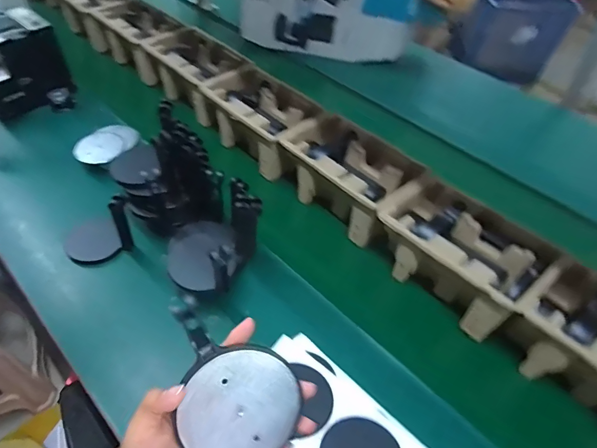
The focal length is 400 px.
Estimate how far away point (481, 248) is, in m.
0.550
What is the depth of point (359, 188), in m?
0.654
